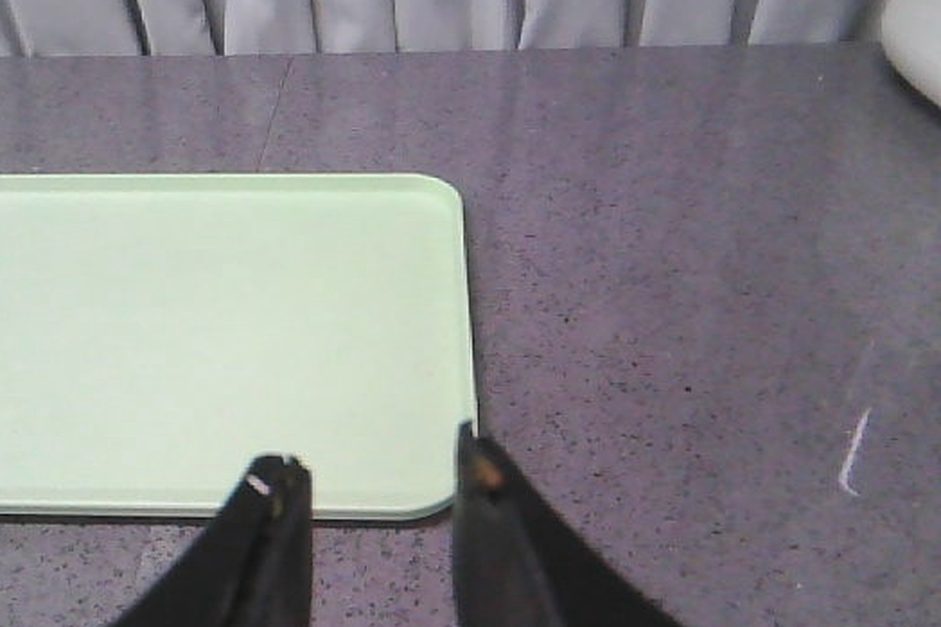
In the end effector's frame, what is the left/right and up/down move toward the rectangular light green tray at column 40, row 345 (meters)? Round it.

To line the gripper up with the rectangular light green tray at column 40, row 345 in its own frame, it should move 0.17 m left and 0.12 m down.

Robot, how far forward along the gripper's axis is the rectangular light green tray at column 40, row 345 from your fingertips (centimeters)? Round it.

Something like 31 cm.

